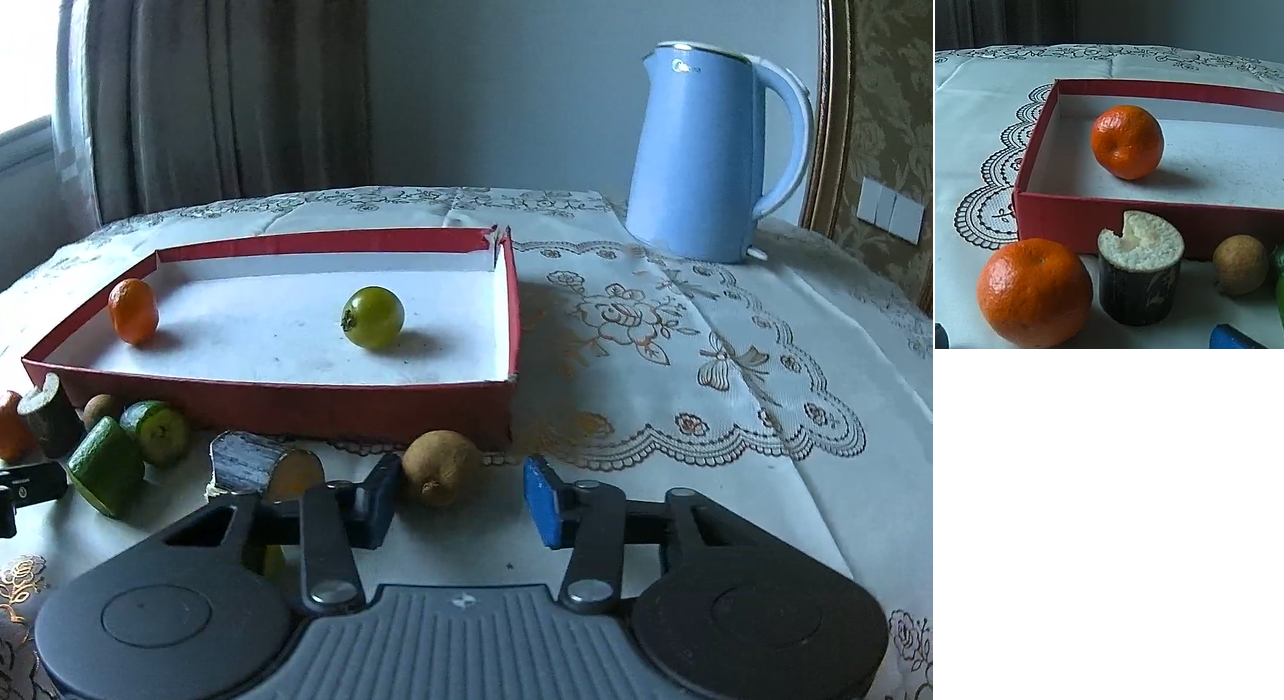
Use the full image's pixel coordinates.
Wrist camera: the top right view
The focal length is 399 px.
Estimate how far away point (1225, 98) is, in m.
0.316
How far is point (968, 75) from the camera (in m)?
0.446
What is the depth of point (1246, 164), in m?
0.267
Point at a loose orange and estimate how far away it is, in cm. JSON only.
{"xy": [1034, 291], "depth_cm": 13.5}
